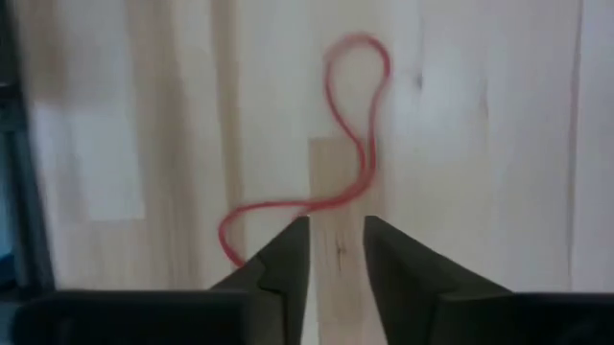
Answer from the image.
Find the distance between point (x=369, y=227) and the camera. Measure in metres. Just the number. 0.098
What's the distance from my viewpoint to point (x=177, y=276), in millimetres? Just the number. 166
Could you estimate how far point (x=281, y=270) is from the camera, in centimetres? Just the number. 6.7
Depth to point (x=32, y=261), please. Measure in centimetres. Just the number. 16.7
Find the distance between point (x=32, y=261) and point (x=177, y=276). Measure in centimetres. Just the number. 8.0
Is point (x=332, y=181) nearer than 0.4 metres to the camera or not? yes
